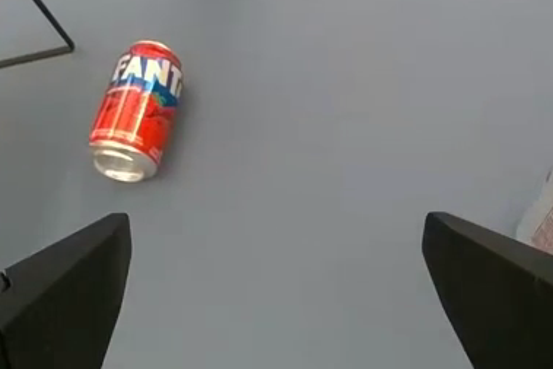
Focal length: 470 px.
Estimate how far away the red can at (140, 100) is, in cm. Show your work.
Actual size ≈ 12.8 cm
Edges: (116, 178), (159, 43)
Size in the image = √((159 - 116)² + (178 - 43)²) = 142 px
Distance from the camera = focal length × actual size / size in the image = 470 × 12.8 / 142 = 42.4 cm
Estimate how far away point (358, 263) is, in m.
0.341
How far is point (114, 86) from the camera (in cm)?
41.1
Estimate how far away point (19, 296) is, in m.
0.066
